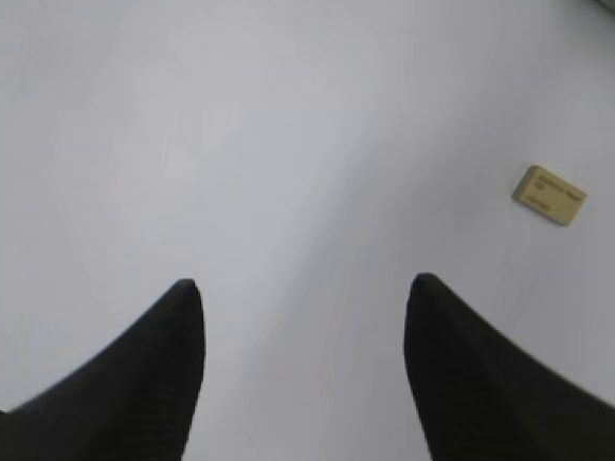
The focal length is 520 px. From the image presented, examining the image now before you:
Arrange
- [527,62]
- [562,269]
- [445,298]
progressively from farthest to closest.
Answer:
1. [562,269]
2. [527,62]
3. [445,298]

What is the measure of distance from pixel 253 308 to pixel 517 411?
9.26 inches

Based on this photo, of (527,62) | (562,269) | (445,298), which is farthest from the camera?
(562,269)

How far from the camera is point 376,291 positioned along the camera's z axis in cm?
29.6

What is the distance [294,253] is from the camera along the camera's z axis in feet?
0.955

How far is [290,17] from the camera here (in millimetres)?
265

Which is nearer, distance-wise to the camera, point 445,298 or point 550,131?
point 445,298

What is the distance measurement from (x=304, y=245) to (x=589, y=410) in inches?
8.82

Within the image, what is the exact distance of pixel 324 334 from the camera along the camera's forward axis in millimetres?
301

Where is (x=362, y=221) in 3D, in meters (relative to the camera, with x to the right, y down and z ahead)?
(0.031, -0.005, 0.288)

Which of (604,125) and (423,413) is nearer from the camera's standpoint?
(423,413)

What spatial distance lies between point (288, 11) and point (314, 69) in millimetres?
32

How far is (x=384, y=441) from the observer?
1.031 ft

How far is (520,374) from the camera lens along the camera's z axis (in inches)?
3.14

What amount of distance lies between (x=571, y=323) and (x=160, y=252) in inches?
9.33

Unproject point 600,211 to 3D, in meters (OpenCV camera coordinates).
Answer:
(0.163, -0.010, 0.290)

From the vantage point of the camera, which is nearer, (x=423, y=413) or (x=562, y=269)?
(x=423, y=413)

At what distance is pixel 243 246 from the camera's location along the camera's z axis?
29.0 centimetres

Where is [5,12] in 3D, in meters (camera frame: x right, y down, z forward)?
(-0.154, -0.111, 0.263)

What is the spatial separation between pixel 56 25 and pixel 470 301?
267mm

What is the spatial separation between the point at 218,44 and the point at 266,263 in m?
0.120

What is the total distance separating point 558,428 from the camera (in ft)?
0.215

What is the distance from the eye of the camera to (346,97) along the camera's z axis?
27.4 centimetres
